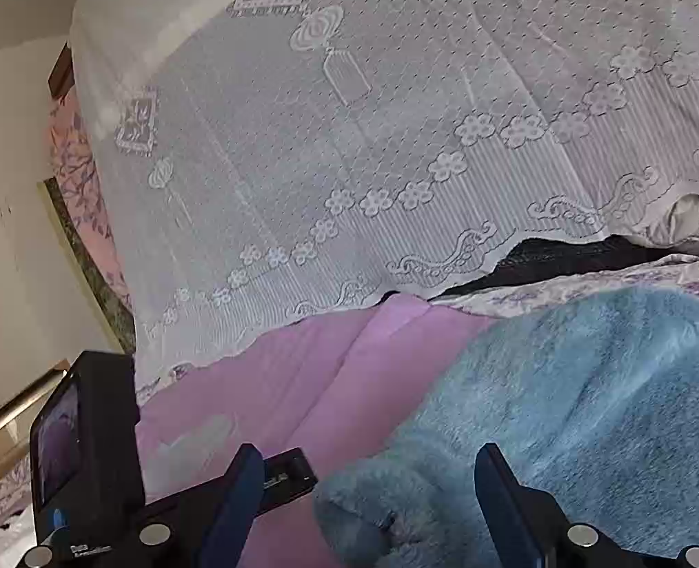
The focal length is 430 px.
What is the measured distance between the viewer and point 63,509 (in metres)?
0.115

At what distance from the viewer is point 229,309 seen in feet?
2.644

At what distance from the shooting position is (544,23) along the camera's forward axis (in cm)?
38.2

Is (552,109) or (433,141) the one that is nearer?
(552,109)

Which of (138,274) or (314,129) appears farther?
(138,274)

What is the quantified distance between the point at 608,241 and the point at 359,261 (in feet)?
1.193

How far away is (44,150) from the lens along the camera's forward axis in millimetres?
1349

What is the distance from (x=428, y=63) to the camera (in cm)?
48.3

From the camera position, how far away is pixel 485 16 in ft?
1.372

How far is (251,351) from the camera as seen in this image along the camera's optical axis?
0.699m

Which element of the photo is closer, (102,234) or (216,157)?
(216,157)

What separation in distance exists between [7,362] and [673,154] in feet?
6.137

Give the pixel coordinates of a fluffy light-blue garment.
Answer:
(595, 426)

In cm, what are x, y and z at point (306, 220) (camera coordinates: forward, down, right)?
(67.3, -10.1, -6.9)

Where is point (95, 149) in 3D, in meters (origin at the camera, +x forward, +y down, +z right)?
(0.886, -0.356, -0.629)

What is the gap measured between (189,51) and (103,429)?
2.388ft

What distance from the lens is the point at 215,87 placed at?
655 millimetres

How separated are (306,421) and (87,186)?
140.7 cm
